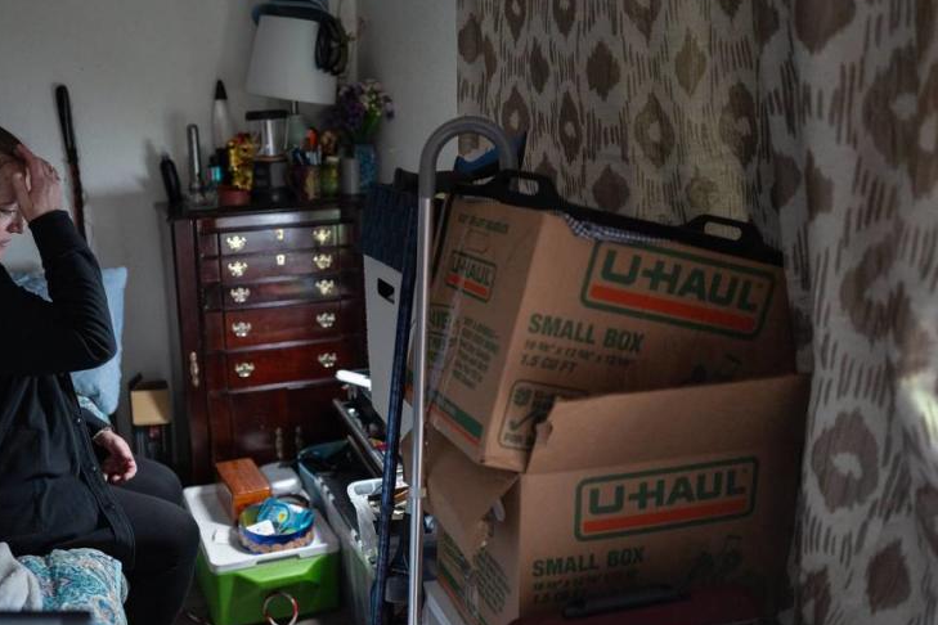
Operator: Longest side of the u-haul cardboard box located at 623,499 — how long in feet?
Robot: 1.7 ft
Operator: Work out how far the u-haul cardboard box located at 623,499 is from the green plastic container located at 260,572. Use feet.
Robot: 4.1 ft
